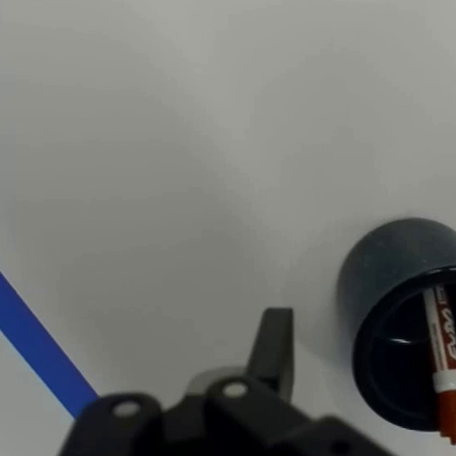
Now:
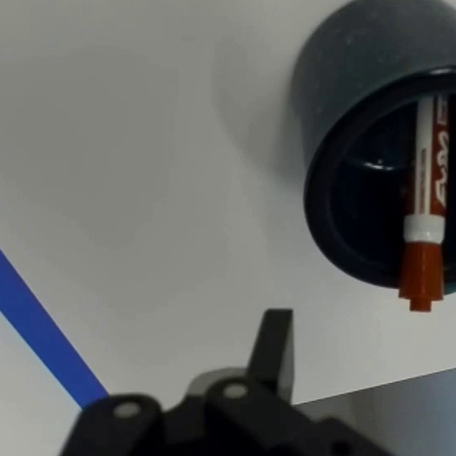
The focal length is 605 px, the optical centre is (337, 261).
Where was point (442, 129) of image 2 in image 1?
[444, 307]
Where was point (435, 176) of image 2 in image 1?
[446, 340]
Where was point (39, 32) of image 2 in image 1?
[166, 305]
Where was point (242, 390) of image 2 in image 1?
on the gripper
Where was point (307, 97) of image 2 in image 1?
[345, 307]
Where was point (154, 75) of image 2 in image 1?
[242, 314]
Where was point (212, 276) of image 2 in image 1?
hidden
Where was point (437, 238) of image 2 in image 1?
out of view
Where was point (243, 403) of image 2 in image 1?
on the gripper
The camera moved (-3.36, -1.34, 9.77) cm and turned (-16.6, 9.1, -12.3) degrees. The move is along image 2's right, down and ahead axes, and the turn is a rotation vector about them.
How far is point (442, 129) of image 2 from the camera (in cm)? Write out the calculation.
In image 1: (444, 307)
Lens distortion: small
With the camera's turn undone = (444, 307) rotated by (16.6, -9.1, 12.3) degrees = (355, 143)
Shift in x = 355 − 442 = -87 px
Pixels from centre = 355 − 337 = 18 px
Depth = (focal length × move right − pixels from centre × move ahead) / shift = (605 × (-3.36) − 18 × 9.77) / (-87) = (-2032.8 − 175.86) / (-87) = -2208.66 / (-87) = 25.4 cm
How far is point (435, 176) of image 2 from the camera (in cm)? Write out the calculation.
In image 1: (446, 340)
Lens distortion: small
With the camera's turn undone = (446, 340) rotated by (16.6, -9.1, 12.3) degrees = (349, 176)
Shift in x = 349 − 435 = -86 px
Pixels from centre = 349 − 337 = 12 px
Depth = (focal length × move right − pixels from centre × move ahead) / shift = (605 × (-3.36) − 12 × 9.77) / (-86) = (-2032.8 − 117.24) / (-86) = -2150.04 / (-86) = 25.0 cm
